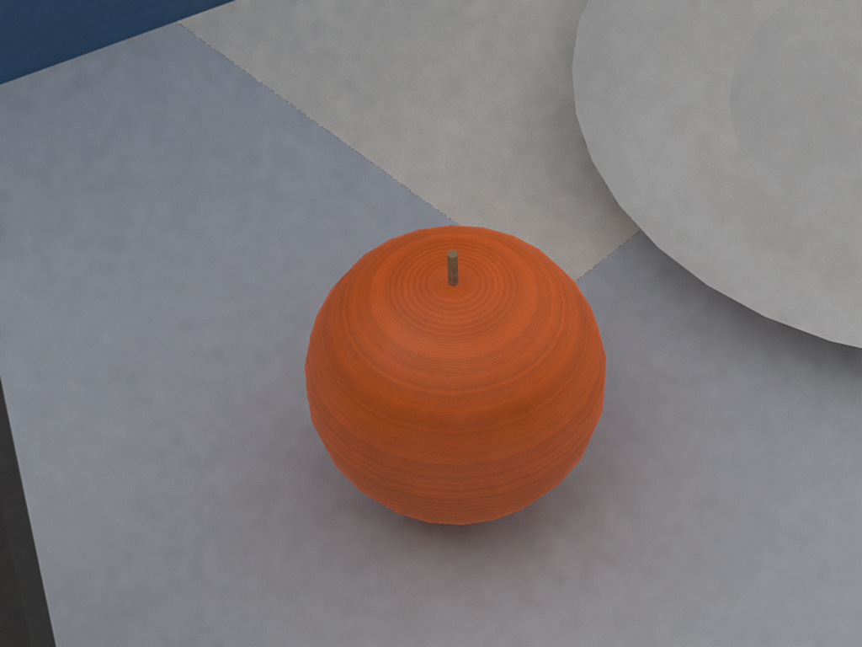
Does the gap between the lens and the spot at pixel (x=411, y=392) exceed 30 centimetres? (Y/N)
Y
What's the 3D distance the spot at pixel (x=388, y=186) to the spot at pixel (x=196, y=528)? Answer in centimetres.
12.6 centimetres
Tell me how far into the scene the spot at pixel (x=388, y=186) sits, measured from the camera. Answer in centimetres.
82.4 centimetres
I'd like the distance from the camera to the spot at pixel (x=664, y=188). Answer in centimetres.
80.3 centimetres
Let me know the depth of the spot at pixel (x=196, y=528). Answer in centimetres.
74.9 centimetres
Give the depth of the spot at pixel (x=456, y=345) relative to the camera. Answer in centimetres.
70.0 centimetres
